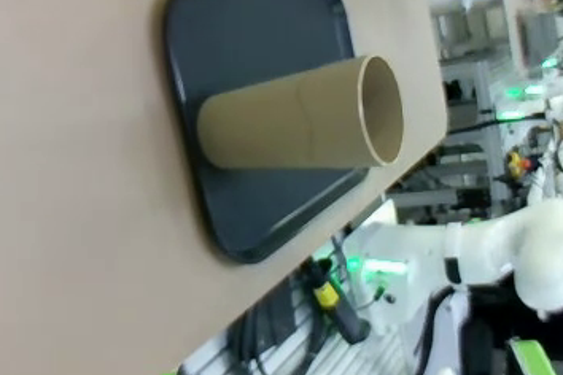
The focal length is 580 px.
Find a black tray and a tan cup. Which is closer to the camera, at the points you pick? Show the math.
Black tray: at (237, 29), depth ≈ 54.4 cm
Tan cup: at (333, 116), depth ≈ 40.4 cm
Depths: 40.4 < 54.4
Closer to the camera: tan cup
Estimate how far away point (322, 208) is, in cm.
63.2
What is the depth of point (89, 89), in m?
0.39
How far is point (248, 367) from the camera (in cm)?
72.9
